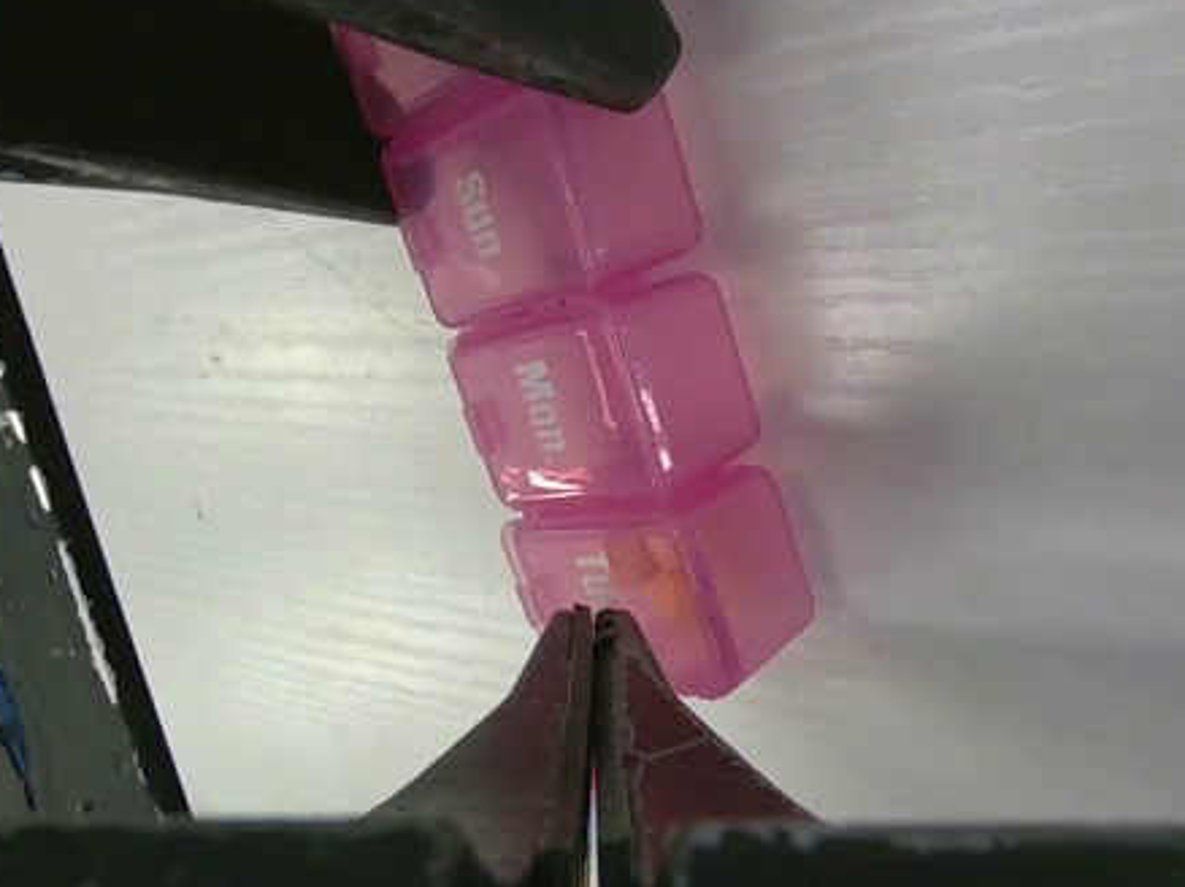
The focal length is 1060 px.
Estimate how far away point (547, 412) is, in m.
0.140
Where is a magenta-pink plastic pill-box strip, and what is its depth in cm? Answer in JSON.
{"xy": [545, 209], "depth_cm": 12.9}
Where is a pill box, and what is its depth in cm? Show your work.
Pixel: (707, 574)
Edges: (644, 512), (688, 694)
Apparent size = √((688 − 644)² + (694 − 512)²) = 187 px
Real size ≈ 2.6 cm
Depth = focal length × real size / apparent size = 1060 × 2.6 / 187 = 14.7 cm
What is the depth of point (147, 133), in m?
0.125
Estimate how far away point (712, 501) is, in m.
0.138
